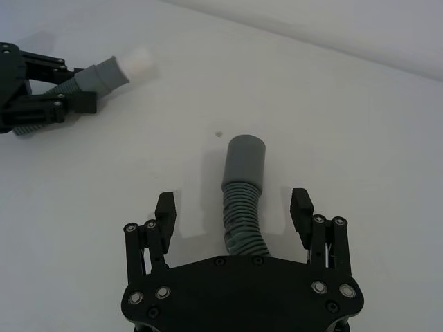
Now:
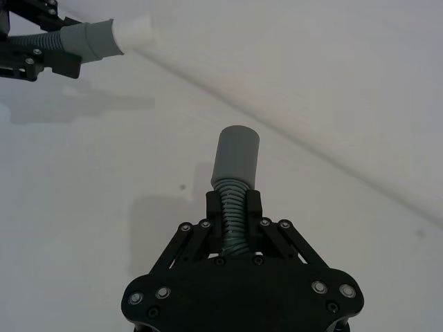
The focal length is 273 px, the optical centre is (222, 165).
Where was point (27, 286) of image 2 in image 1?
[59, 270]
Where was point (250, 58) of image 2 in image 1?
out of view
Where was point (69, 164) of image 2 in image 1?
[82, 140]
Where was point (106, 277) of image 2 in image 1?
hidden
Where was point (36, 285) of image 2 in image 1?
[67, 269]
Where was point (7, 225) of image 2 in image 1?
[32, 212]
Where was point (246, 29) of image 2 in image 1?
out of view
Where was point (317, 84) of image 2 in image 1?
out of view
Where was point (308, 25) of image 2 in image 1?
out of view
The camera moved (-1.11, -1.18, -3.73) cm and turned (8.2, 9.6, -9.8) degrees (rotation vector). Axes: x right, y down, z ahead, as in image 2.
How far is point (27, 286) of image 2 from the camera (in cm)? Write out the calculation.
Same point in image 1: (59, 270)
Lens distortion: small
With the camera's turn undone = (59, 270) rotated by (-8.2, -9.6, 9.8) degrees = (-49, 296)
Disparity in x = -49 - 27 = -76 px
Pixels from centre = -49 - 222 = -271 px
Depth = (focal length * move right - pixels from centre * move ahead) / disparity = (273 * (-1.11) - (-271) * (-3.73)) / (-76) = (-303.03 - 1010.83) / (-76) = -1313.86 / (-76) = 17.3 cm
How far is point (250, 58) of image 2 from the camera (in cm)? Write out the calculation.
Same point in image 1: out of view, so can't triangulate
Estimated depth ~ 37.0 cm
